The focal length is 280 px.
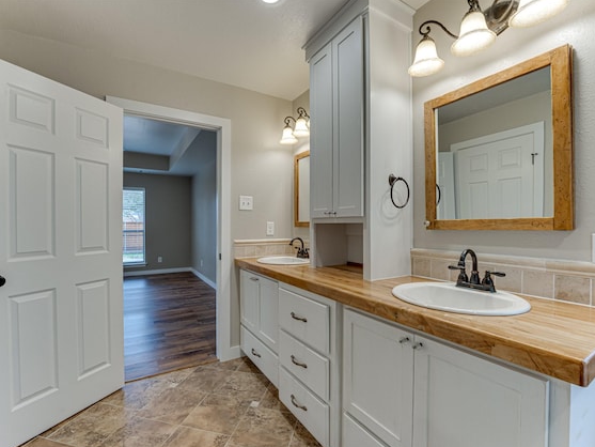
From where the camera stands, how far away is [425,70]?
1.41 metres

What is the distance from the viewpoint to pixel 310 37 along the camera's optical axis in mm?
1947

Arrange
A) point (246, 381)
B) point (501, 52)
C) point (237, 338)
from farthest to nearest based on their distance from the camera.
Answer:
1. point (237, 338)
2. point (246, 381)
3. point (501, 52)

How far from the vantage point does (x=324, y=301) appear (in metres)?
1.43

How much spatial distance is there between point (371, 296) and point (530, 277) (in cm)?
68

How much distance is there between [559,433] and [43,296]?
227 centimetres

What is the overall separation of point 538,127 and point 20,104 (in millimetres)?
2525

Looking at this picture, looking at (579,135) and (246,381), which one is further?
(246,381)

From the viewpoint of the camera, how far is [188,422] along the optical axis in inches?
66.1

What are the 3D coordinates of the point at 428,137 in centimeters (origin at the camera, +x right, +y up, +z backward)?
(74, 48, -163)

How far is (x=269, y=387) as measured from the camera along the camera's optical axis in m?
2.07

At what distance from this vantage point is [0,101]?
4.66 feet

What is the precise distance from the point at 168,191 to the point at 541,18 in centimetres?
701

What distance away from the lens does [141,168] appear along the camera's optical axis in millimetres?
5830

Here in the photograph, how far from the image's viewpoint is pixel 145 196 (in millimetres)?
6527

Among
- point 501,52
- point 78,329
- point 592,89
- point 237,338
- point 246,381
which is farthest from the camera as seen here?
point 237,338

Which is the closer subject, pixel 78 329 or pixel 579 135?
pixel 579 135

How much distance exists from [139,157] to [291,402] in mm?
5746

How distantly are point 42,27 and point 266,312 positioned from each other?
235 centimetres

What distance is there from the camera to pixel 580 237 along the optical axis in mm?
1112

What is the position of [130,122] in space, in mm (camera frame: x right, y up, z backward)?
(-2254, 1361, -3795)

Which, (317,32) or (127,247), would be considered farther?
(127,247)

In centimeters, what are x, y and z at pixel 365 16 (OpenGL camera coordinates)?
(37, 113, -157)
